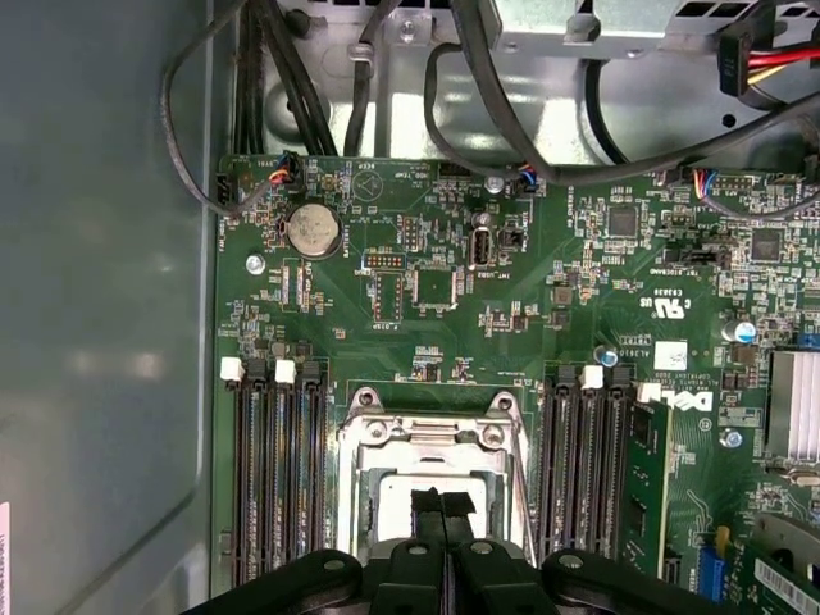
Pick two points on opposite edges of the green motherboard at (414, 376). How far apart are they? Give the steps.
Physical span ≈ 21.9 cm
Edges: (215, 374), (770, 381)
Span in the image = √((770 − 215)² + (381 − 374)²) = 555 px
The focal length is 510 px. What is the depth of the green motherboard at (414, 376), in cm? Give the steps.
Depth = focal length × physical span ÷ span in the image = 510 × 21.9 ÷ 555 = 20.1 cm
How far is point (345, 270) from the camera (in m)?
0.204
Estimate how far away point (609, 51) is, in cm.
12.7
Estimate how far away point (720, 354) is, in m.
0.203
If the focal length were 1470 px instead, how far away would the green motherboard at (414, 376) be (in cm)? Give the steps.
Depth = focal length × physical span ÷ span in the image = 1470 × 21.9 ÷ 555 = 58.0 cm
